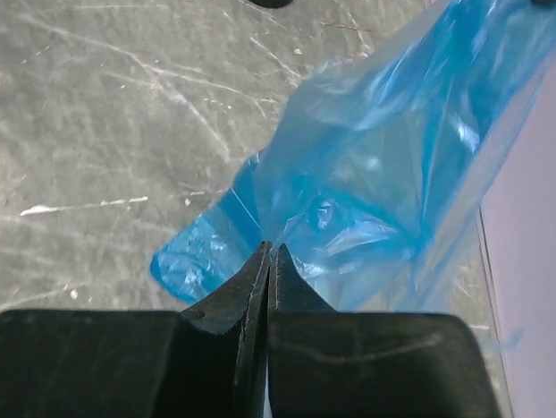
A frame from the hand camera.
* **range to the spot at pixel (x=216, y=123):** 0.420 metres.
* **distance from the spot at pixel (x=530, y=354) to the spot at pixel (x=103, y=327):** 0.715 metres.
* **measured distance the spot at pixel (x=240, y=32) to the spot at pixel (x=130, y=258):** 0.307 metres.
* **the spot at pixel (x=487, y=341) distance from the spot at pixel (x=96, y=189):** 0.613 metres.
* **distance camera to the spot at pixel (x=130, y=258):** 0.366 metres.
